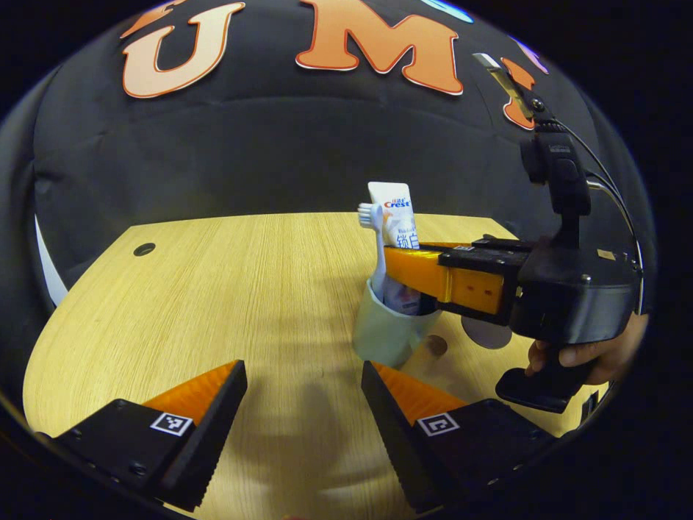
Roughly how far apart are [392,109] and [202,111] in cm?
39.3

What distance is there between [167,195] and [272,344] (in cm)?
48.2

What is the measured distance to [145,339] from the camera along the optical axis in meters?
0.226

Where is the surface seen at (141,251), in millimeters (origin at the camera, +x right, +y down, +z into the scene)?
(-454, -25, 379)

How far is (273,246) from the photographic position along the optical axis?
17.95 inches

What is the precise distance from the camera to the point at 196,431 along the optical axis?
0.176 feet

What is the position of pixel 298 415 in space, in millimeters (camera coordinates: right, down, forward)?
(-42, 192, 199)

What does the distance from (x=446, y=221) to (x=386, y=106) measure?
0.368 metres

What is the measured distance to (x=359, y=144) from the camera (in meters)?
0.454

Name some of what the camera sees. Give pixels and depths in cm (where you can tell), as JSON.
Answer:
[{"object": "white toothbrush", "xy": [378, 219]}, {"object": "round grey coaster", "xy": [489, 335]}, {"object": "pale cup", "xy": [382, 329]}, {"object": "wooden table", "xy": [246, 289], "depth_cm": 35.0}]

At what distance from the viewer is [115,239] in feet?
1.420

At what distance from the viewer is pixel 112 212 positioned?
38.3 centimetres

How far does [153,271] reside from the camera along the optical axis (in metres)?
0.340

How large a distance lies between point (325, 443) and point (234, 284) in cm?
30.3

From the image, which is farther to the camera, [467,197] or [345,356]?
[467,197]

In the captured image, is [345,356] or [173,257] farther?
[173,257]

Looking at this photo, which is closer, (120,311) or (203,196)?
(120,311)

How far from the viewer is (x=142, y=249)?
0.385 m
